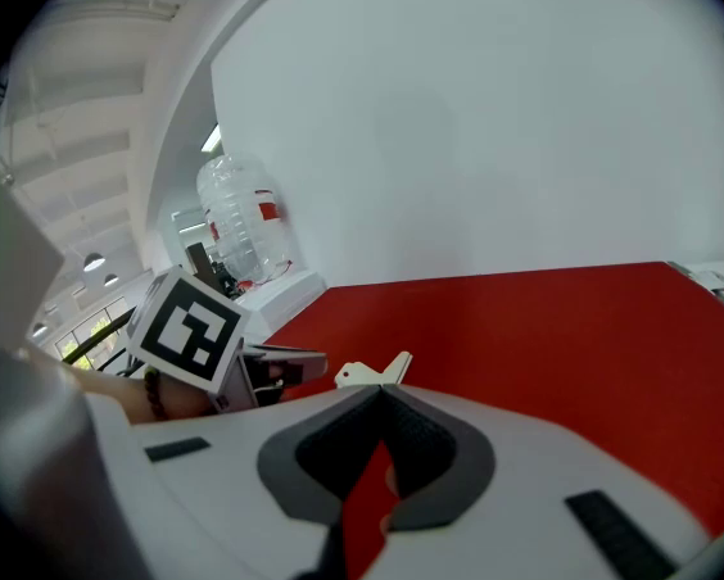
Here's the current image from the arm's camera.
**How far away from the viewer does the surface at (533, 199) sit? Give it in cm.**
35.0 centimeters

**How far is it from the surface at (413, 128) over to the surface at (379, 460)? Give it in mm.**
663 millimeters

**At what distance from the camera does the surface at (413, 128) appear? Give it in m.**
0.406 meters

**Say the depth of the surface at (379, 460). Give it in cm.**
17.4 centimeters

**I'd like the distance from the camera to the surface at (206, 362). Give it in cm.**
10.6 centimeters

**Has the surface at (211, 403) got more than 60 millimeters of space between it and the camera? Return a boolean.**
true

